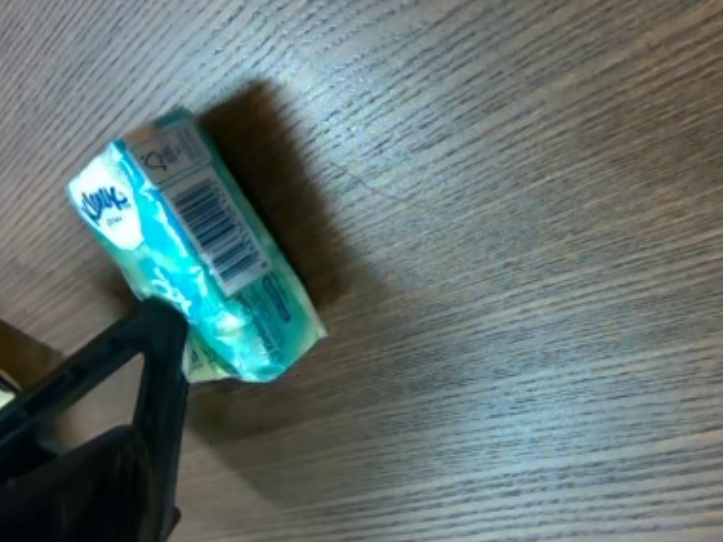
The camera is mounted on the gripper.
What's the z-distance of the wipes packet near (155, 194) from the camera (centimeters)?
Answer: 14.9 centimeters
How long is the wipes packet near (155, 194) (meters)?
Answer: 0.071 meters
